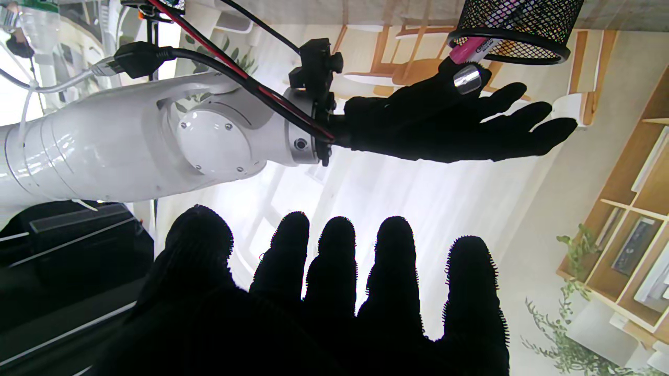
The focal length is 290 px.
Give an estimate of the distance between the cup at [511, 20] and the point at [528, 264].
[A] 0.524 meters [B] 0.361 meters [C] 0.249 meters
B
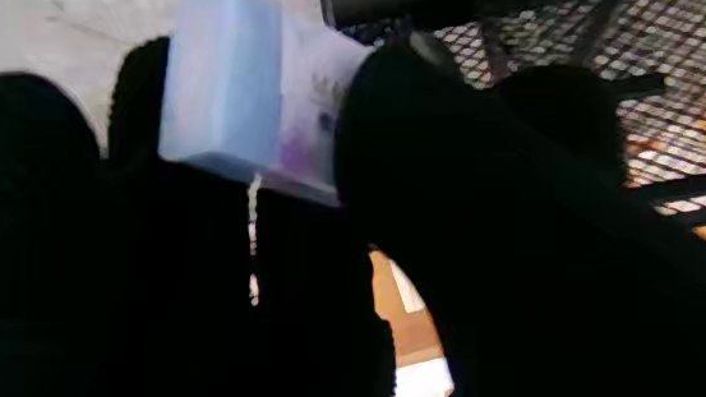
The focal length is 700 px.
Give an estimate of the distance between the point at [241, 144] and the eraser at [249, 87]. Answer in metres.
0.007 meters
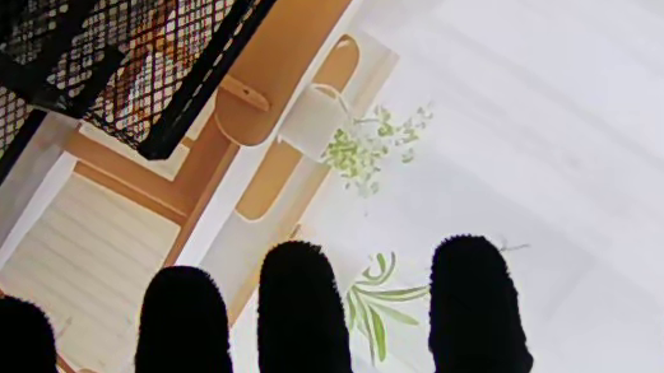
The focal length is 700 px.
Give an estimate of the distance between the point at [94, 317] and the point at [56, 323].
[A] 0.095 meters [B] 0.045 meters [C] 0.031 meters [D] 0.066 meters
C
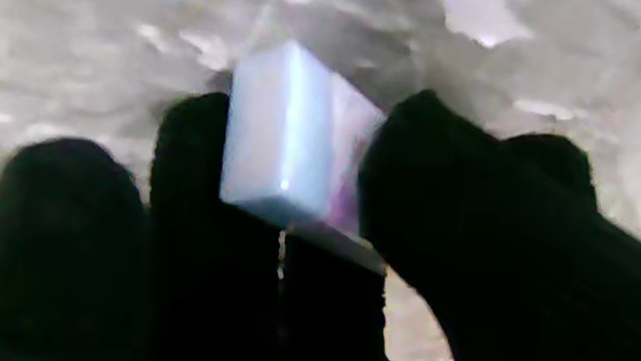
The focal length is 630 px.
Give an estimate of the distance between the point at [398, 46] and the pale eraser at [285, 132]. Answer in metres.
0.020 meters
